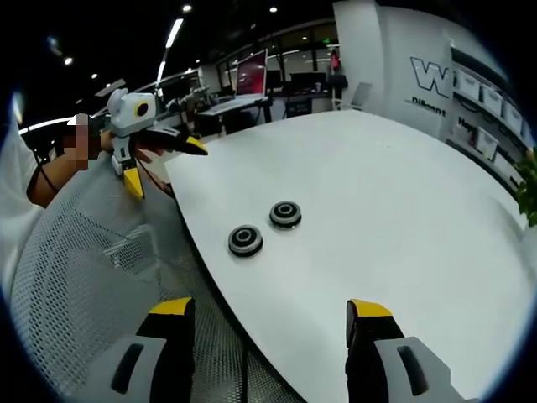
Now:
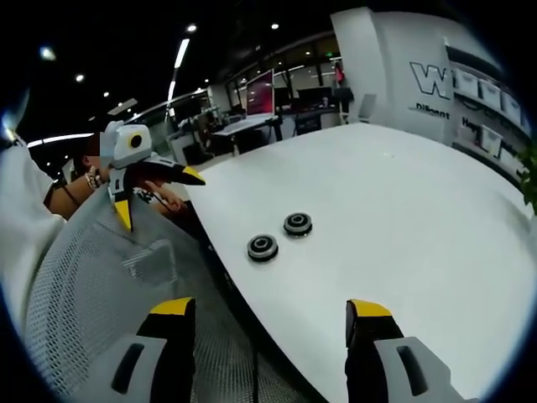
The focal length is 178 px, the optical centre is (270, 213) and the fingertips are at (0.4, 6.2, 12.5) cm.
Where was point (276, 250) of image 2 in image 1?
[261, 243]
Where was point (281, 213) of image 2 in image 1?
[267, 202]
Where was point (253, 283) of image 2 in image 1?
[236, 280]
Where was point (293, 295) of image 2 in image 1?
[279, 295]
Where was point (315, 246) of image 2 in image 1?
[303, 239]
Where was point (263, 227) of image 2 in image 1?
[247, 217]
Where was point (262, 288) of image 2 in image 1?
[246, 285]
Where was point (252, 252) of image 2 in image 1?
[234, 246]
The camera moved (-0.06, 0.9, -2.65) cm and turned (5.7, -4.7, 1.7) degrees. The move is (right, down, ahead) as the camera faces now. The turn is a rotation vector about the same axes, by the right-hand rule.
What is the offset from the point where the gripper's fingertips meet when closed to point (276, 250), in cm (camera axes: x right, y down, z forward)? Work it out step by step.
Same point in image 1: (261, 243)
Lens distortion: small
Without the rotation = (261, 243) rotated by (-5.7, 4.7, -1.7) degrees = (277, 262)
Disparity in y = 262 - 250 = 12 px
Pixels from centre = 262 - 213 = 49 px
Depth = (focal length * move down - pixels from centre * move ahead) / disparity = (178 * 0.9 - 49 * (-2.65)) / 12 = (160.2 - (-129.85)) / 12 = 290.05 / 12 = 24.2 cm
Right of the camera = (x - centre x) * depth / focal length = (276 - 270) * 24.2 / 178 = 0.8 cm
Down from the camera = (y - centre y) * depth / focal length = (250 - 213) * 24.2 / 178 = 5.0 cm
From the fingertips = (right, down, depth) - fingertips = (0.8, 5.0, 24.2) - (0.4, 6.2, 12.5) = (0.4, -1.2, 11.7) cm
If I closed now, would that point be between the fingertips? no
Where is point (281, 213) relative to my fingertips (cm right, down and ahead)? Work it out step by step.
Same point in image 1: (267, 202)
Lens distortion: small
Without the rotation = (267, 202) rotated by (-5.7, 4.7, -1.7) degrees = (282, 220)
Disparity in y = 220 - 213 = 7 px, too small to triangulate
Depth: about 32.8 cm
Right of the camera = (x - centre x) * depth / focal length = (281 - 270) * 32.8 / 178 = 2.0 cm
Down from the camera = (y - centre y) * depth / focal length = (213 - 213) * 32.8 / 178 = 0.0 cm
From the fingertips = (right, down, depth) - fingertips = (2.0, 0.0, 32.8) - (0.4, 6.2, 12.5) = (1.6, -6.2, 20.3) cm
If I closed now, would that point be between the fingertips? no
